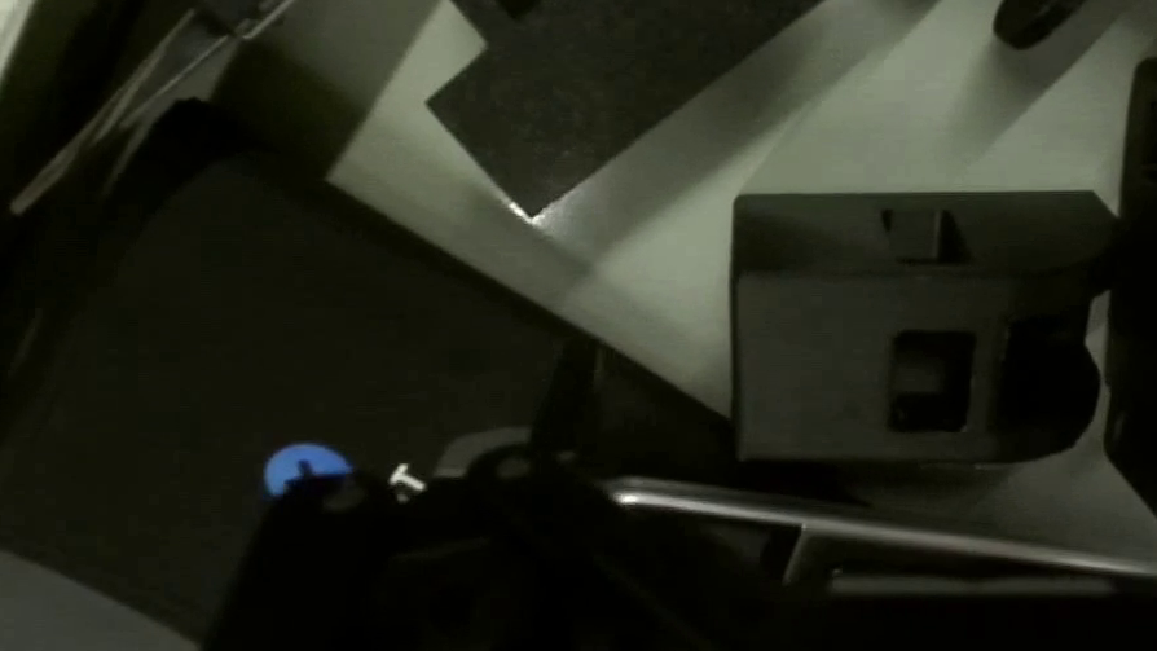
<question>will need to grip the block at pixel (910, 302), how wide is it
Report lengths in centimetres. Just the number.</question>
<answer>7.1</answer>
<question>Quick one: depth of the block at pixel (910, 302)? Report lengths in centimetres. Just the number.</question>
<answer>18.2</answer>
